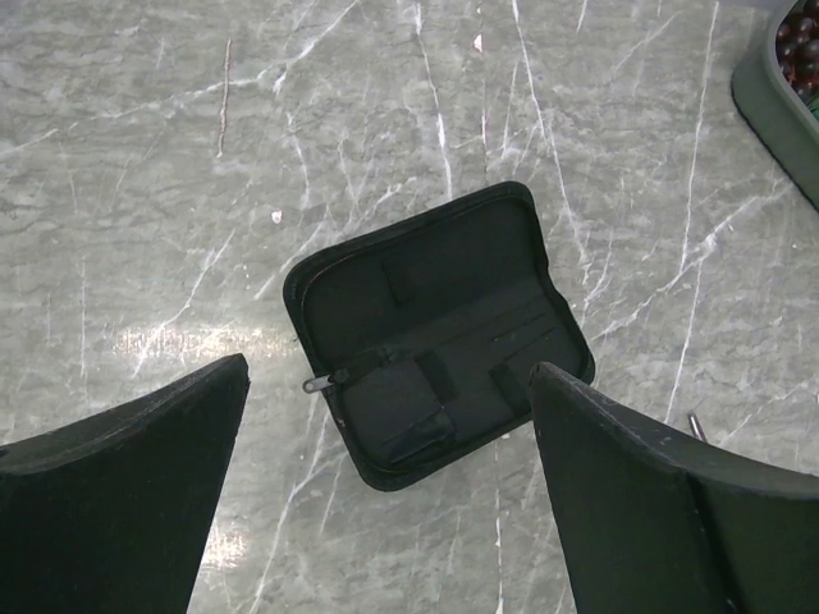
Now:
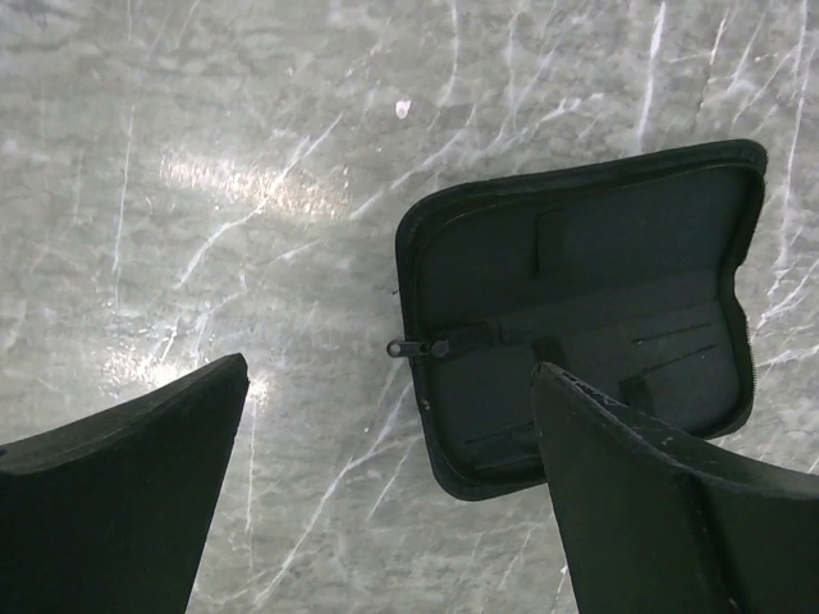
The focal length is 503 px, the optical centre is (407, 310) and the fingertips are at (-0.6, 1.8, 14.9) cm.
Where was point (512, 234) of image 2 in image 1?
[367, 278]
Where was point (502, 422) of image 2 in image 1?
[405, 422]
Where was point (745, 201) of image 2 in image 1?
[528, 221]
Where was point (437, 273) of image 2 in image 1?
[321, 318]
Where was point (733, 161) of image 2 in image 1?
[503, 196]
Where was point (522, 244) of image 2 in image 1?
[378, 285]
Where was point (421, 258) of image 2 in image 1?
[304, 311]
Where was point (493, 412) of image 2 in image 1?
[396, 416]
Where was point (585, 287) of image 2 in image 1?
[441, 307]
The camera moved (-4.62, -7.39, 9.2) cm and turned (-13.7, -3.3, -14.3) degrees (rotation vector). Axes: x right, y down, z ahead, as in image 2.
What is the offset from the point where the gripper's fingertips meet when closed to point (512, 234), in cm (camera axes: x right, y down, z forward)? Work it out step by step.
In image 1: (367, 278)
Lens distortion: small
With the camera's turn undone = (367, 278) rotated by (13.7, 3.3, 14.3) degrees = (420, 149)
Shift in x = 420 − 512 = -92 px
Pixels from centre = 420 − 407 = 13 px
Depth = (focal length × move right − pixels from centre × move ahead) ÷ shift = (503 × (-4.62) − 13 × 9.2) ÷ (-92) = (-2323.86 − 119.6) ÷ (-92) = -2443.46 ÷ (-92) = 26.6 cm
Right of the camera = (x − centre x) × depth ÷ focal length = (512 − 407) × 26.6 ÷ 503 = 5.6 cm
Down from the camera = (y − centre y) × depth ÷ focal length = (234 − 310) × 26.6 ÷ 503 = -4.0 cm
From the fingertips = (right, down, depth) − fingertips = (5.6, -4.0, 26.6) − (-0.6, 1.8, 14.9) = (6.2, -5.8, 11.7) cm
If I closed now, would that point be between the fingertips? no
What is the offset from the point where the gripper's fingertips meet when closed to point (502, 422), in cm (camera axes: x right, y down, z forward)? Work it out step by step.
In image 1: (405, 422)
Lens distortion: small
With the camera's turn undone = (405, 422) rotated by (13.7, 3.3, 14.3) degrees = (421, 301)
Shift in y = 301 − 422 = -121 px
Pixels from centre = 301 − 310 = -9 px
Depth = (focal length × move down − pixels from centre × move ahead) ÷ shift = (503 × (-7.39) − (-9) × 9.2) ÷ (-121) = (-3717.17 − (-82.8)) ÷ (-121) = -3634.37 ÷ (-121) = 30.0 cm
Right of the camera = (x − centre x) × depth ÷ focal length = (502 − 407) × 30.0 ÷ 503 = 5.7 cm
Down from the camera = (y − centre y) × depth ÷ focal length = (422 − 310) × 30.0 ÷ 503 = 6.7 cm
From the fingertips = (right, down, depth) − fingertips = (5.7, 6.7, 30.0) − (-0.6, 1.8, 14.9) = (6.3, 4.9, 15.1) cm
If I closed now, would that point be between the fingertips? no
